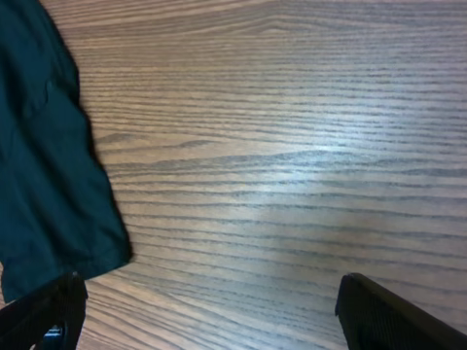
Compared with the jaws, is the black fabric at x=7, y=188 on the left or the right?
left
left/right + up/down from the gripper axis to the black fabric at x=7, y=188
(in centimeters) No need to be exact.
left by 20 cm, down by 7 cm
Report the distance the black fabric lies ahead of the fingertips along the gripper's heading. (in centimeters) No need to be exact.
20 cm
